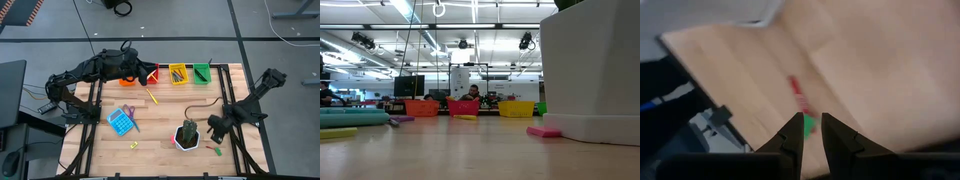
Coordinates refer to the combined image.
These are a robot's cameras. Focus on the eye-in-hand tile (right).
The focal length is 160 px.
### How far away from the fingertips is the red crayon at x=799, y=97? [inches] Leave out the unit.
4.3

### How far away from the fingertips is the green eraser at x=810, y=126? [inches] Leave out the unit.
4.9

